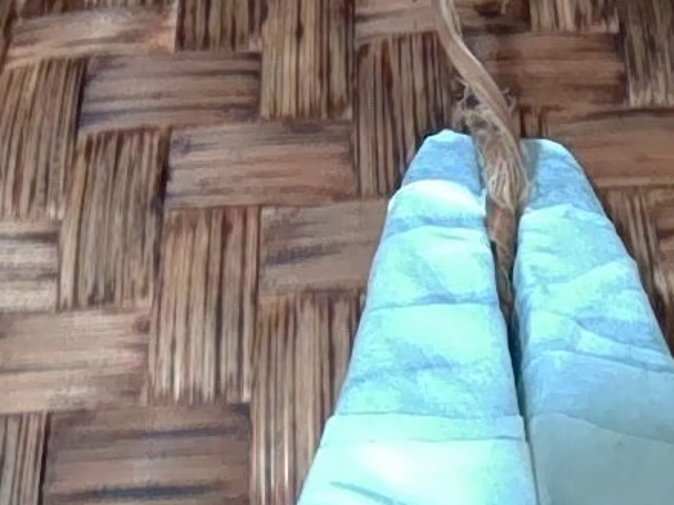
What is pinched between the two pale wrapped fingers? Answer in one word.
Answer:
Rope
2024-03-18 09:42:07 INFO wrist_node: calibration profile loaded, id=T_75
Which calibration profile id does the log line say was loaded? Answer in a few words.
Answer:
Profile id T_75
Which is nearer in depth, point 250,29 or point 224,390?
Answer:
point 224,390
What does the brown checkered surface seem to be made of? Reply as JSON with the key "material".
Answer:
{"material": "woven wood or bamboo strips"}
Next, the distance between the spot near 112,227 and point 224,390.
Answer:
approx. 3.0 centimetres
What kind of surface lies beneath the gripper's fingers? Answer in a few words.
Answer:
A brown woven surface
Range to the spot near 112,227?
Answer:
approx. 14.4 centimetres
